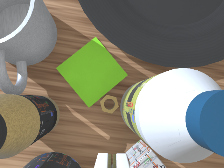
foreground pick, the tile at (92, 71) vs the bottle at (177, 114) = bottle
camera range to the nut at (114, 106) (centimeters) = 21.3
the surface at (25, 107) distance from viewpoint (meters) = 0.128
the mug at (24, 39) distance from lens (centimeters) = 15.4
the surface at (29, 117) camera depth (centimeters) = 12.6
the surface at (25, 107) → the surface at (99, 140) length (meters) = 0.113
